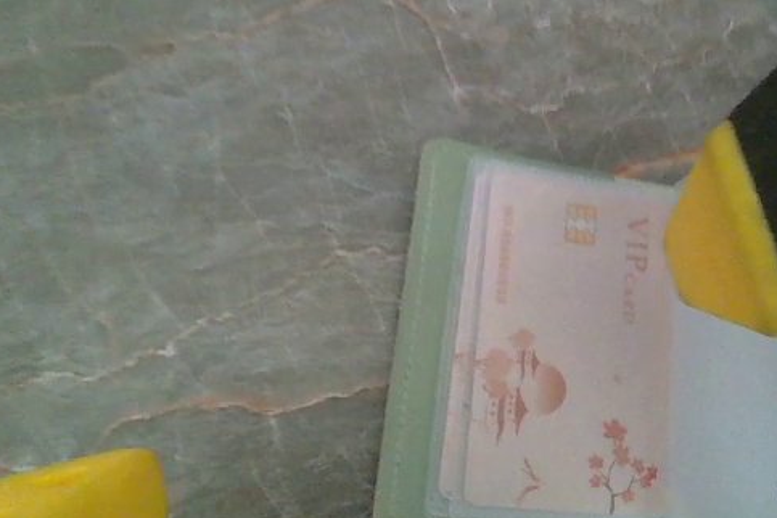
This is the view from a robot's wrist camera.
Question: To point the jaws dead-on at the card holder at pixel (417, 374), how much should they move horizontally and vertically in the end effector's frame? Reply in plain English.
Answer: Go 1.5 centimeters left and 3.3 centimeters down.

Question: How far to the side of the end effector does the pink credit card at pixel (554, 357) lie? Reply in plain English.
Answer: 2.2 centimeters right, roughly.

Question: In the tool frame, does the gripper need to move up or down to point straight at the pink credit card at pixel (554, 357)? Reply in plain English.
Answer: Shift down.

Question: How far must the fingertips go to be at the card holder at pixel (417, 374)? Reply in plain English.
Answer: That's about 7.3 centimeters.

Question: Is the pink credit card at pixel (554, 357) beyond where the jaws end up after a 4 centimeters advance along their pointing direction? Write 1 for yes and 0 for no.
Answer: 1

